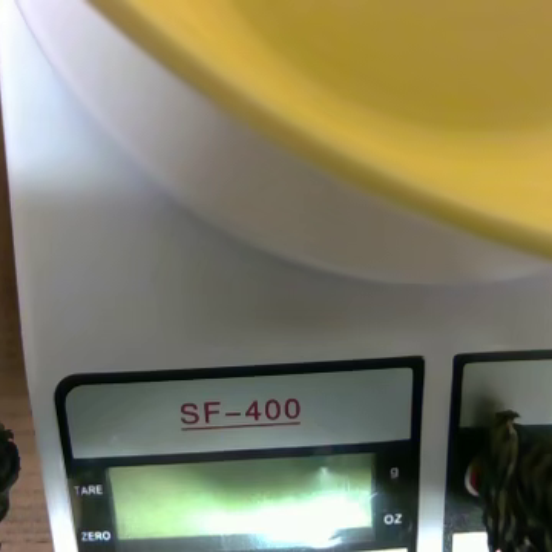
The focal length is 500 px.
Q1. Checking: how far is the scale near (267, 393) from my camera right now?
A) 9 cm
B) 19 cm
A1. A

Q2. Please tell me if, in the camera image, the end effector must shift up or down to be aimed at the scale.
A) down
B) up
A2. B

